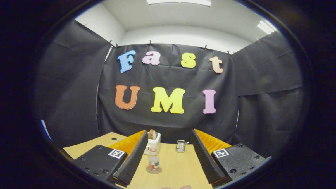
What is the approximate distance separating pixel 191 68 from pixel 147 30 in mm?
1395

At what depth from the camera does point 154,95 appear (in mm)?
966

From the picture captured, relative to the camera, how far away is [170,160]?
0.474m

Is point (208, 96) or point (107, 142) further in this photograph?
point (208, 96)

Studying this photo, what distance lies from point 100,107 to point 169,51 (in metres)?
1.266

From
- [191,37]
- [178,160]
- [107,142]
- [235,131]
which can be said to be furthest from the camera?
[191,37]

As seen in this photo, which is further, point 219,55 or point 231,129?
point 219,55

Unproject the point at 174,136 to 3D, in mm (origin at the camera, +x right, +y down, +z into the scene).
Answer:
(70, 486, 837)

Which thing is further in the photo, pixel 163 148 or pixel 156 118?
pixel 156 118

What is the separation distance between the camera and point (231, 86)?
3.015 ft

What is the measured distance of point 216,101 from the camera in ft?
2.941

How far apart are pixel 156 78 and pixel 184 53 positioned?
0.550 m

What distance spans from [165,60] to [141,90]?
0.514 meters

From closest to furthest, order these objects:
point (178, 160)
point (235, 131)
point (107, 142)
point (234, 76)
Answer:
point (178, 160) → point (107, 142) → point (235, 131) → point (234, 76)

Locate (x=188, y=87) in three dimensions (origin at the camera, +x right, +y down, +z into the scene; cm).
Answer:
(22.4, -9.5, 97.5)

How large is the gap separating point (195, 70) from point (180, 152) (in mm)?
996

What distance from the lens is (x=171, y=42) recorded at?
121.2 cm

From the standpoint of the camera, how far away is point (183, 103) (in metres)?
0.921

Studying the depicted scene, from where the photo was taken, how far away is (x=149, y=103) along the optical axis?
94.1cm

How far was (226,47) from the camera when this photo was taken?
113.7 centimetres

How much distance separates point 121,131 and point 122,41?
181.7cm

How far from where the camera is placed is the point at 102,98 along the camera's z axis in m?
0.960

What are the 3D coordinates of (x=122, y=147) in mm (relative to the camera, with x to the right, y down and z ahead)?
(-54, 72, 80)
